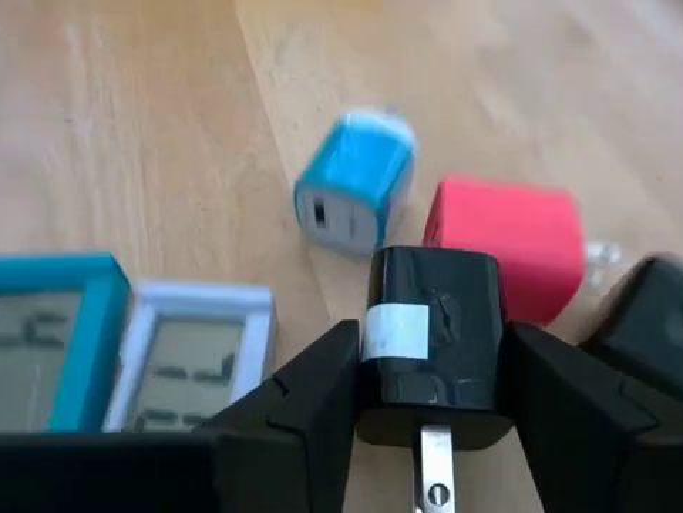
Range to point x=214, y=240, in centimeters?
About 15.0 centimeters
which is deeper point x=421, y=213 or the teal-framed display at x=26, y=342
Point x=421, y=213
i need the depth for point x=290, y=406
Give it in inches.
About 2.6 inches
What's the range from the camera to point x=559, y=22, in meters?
About 0.251 meters
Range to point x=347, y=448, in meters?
About 0.088 meters
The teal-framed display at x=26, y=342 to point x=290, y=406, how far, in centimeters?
About 8.2 centimeters
